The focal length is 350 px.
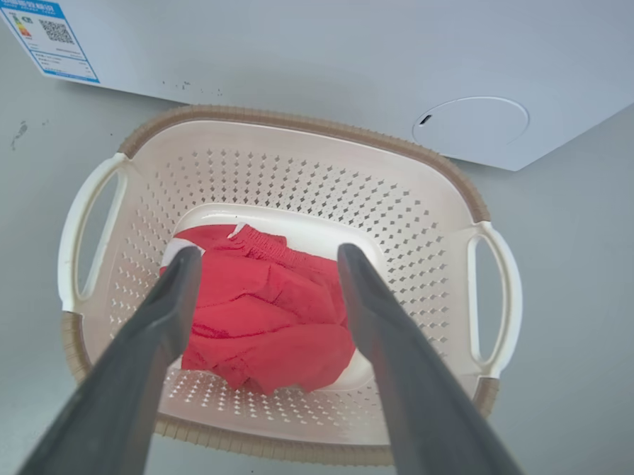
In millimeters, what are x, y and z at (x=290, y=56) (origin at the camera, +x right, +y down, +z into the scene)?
(-25, -171, 325)

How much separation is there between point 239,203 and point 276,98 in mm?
124

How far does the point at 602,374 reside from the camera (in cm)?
45.2

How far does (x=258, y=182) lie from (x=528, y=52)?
0.850 ft

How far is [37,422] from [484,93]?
548 mm

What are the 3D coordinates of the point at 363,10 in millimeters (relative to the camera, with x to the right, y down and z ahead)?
(36, -178, 273)

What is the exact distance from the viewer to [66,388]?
328 millimetres

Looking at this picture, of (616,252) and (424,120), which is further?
(616,252)

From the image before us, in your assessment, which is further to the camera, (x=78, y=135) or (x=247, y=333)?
(x=78, y=135)

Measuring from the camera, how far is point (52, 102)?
0.399m

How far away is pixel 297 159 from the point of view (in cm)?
32.4

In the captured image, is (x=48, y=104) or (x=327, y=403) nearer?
(x=327, y=403)

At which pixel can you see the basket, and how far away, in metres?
(294, 124), 0.289 metres

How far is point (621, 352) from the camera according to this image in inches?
18.37

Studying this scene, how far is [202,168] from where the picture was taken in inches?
12.76

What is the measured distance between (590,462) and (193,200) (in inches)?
21.24

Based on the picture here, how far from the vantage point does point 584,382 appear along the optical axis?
17.51 inches

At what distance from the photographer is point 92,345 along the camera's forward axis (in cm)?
21.0

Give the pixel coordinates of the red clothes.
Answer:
(265, 321)
